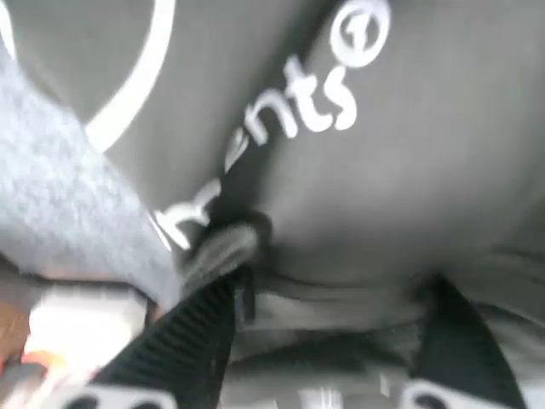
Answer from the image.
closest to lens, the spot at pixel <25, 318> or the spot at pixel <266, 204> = the spot at pixel <266, 204>
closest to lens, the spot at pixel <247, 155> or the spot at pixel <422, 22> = the spot at pixel <422, 22>
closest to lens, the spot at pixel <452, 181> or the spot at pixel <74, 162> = the spot at pixel <452, 181>
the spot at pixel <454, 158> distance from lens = 99 mm
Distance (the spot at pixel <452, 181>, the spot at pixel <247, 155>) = 56 mm
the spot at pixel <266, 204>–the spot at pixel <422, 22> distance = 63 mm
